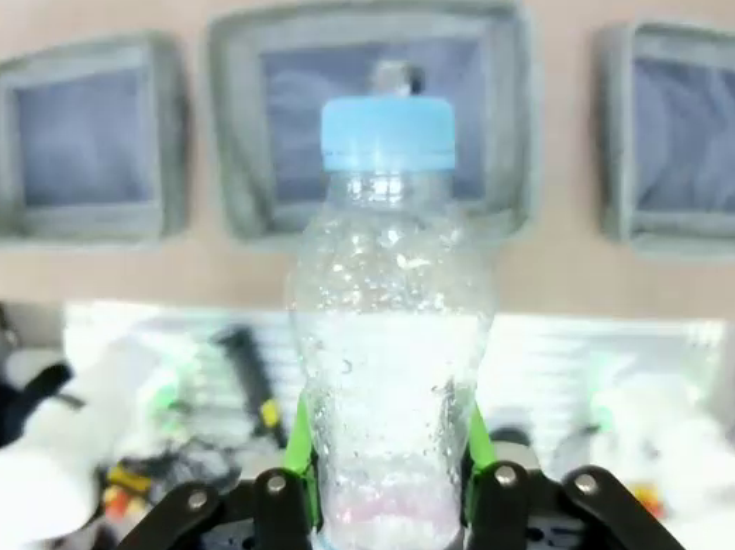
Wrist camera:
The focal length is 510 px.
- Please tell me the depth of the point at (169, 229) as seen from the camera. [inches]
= 19.4
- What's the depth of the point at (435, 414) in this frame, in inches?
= 4.2
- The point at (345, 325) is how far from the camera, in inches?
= 3.9
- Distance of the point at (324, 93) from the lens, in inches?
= 19.1
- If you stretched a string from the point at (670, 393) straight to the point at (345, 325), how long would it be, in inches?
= 27.0
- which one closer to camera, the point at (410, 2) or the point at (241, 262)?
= point at (410, 2)
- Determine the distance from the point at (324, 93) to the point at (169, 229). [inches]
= 8.1
